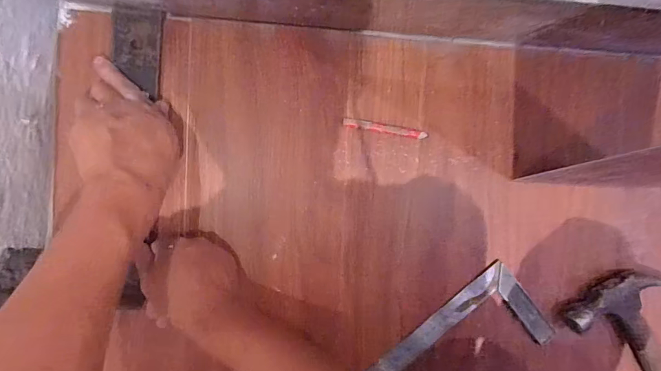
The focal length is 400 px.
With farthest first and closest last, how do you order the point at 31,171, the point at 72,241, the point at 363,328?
the point at 363,328 > the point at 31,171 > the point at 72,241

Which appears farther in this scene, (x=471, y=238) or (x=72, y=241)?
(x=471, y=238)

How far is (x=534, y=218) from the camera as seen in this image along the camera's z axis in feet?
1.658

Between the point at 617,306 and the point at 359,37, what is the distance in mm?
455

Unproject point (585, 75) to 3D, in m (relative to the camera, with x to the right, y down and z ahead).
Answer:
(0.319, -0.137, 0.496)

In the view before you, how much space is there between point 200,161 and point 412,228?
0.264 metres

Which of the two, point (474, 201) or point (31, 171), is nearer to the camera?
point (31, 171)

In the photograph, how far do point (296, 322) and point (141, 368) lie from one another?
18.3 centimetres

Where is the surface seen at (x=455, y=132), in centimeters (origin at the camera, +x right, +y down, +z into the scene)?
(15.4, -6.6, 48.7)

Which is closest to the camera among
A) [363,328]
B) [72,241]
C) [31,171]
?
[72,241]

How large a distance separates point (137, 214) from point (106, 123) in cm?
10.0

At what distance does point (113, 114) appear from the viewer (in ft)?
1.199

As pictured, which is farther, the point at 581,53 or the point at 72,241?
the point at 581,53

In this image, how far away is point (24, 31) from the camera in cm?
37.4

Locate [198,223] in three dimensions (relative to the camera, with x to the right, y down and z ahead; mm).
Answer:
(-152, 43, 455)

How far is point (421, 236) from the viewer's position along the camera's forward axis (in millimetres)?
486

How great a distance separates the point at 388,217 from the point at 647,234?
1.141ft

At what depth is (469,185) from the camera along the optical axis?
19.38 inches

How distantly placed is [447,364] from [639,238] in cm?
30.3

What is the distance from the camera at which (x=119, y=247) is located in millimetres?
302

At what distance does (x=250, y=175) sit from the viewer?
1.522 ft

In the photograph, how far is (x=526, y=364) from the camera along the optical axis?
501mm

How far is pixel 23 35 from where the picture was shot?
0.374 metres
